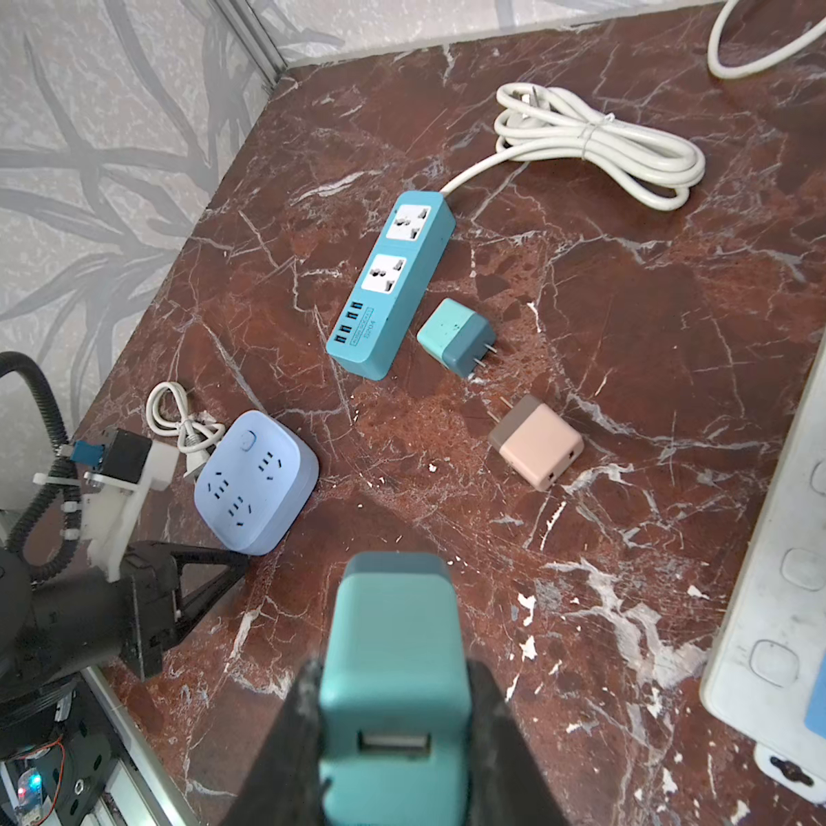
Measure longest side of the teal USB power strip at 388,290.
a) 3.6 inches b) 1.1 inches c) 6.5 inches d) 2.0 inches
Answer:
c
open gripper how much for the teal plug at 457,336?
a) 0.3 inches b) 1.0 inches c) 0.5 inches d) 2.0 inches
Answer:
d
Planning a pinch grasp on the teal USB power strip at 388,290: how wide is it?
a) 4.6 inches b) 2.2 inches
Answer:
b
